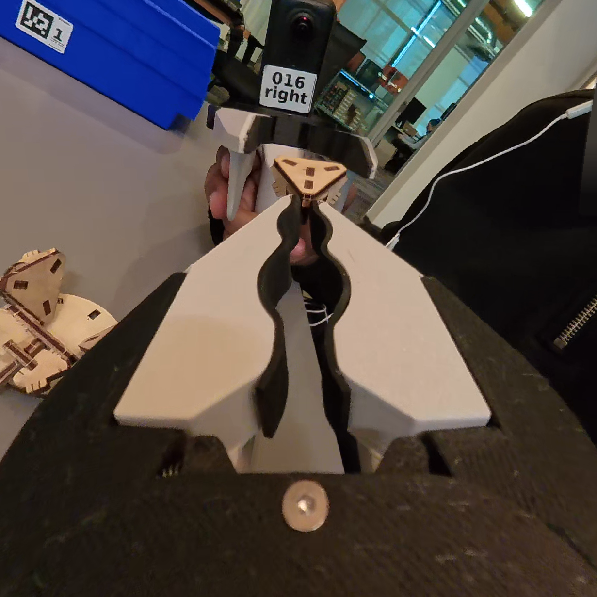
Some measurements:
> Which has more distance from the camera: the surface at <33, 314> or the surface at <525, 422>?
The surface at <33, 314>.
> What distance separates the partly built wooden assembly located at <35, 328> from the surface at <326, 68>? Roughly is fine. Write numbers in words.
Two hundred thirty-two centimetres.
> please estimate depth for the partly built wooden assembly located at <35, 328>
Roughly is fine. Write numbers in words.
Fourteen centimetres.
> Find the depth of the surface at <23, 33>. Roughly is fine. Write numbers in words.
Thirty-three centimetres.
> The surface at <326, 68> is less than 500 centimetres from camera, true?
Yes.
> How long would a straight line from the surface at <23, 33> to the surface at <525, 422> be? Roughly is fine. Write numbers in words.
Forty-seven centimetres.
